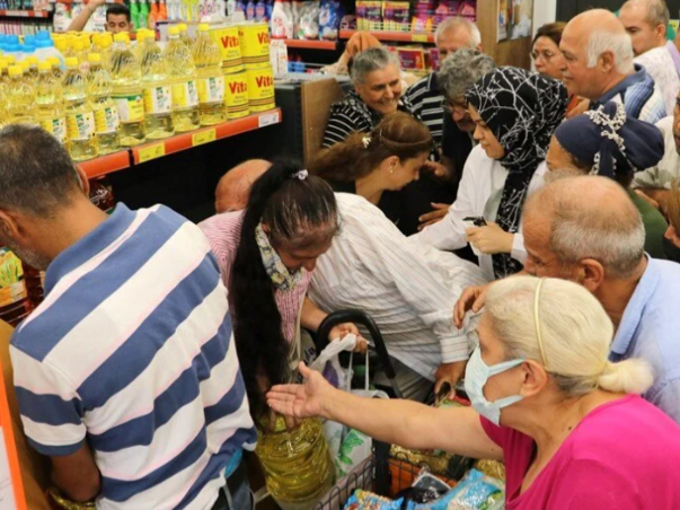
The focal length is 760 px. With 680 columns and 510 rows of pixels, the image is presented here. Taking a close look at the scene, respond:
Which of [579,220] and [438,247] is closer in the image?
[579,220]

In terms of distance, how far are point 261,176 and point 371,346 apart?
835mm

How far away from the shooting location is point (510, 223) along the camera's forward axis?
10.8 feet

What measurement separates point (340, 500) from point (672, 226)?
131 centimetres

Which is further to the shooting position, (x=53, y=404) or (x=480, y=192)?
(x=480, y=192)

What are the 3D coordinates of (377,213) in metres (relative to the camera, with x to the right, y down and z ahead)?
(0.14, -0.15, 2.85)

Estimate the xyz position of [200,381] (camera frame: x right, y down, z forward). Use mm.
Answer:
(-311, 283, 1726)

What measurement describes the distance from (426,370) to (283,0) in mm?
5637

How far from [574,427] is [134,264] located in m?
0.94

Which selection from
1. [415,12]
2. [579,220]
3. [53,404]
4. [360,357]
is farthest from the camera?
[415,12]

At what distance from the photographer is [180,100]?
10.3 ft

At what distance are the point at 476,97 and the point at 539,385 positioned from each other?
6.43 ft

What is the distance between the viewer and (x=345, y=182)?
3.49m

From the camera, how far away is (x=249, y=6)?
7796 millimetres

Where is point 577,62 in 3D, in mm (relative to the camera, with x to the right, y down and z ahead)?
(1208, -977, 3820)

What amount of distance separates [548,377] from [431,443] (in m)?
0.62

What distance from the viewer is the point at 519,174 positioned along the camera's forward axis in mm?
3287

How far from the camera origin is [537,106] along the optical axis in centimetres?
317

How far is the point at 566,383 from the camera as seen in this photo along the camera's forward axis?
1.50m

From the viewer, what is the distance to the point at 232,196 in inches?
115

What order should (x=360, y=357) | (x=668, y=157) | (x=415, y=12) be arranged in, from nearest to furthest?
(x=360, y=357), (x=668, y=157), (x=415, y=12)

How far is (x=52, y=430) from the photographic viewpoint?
1.49 metres

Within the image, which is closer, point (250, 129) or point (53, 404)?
point (53, 404)
